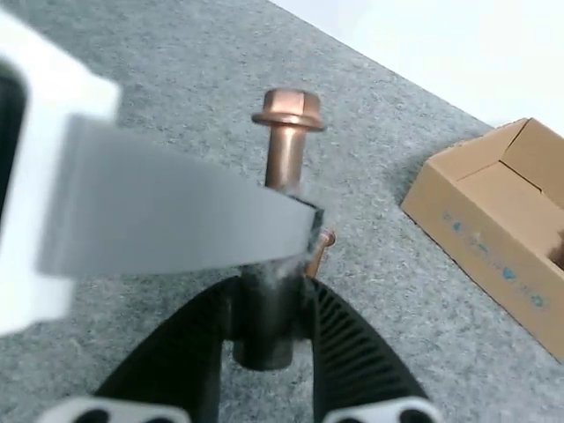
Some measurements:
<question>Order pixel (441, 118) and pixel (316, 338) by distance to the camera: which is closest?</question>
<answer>Pixel (316, 338)</answer>
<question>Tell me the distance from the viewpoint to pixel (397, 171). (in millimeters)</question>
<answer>348 mm</answer>
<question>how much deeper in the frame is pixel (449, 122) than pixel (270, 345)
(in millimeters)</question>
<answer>312 mm</answer>
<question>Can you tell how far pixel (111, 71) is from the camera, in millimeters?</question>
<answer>366 mm</answer>
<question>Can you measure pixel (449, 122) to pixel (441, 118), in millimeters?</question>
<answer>10 mm</answer>
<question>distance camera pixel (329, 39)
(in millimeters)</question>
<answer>503 mm</answer>
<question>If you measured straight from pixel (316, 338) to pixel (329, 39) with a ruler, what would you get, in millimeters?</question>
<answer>477 mm</answer>
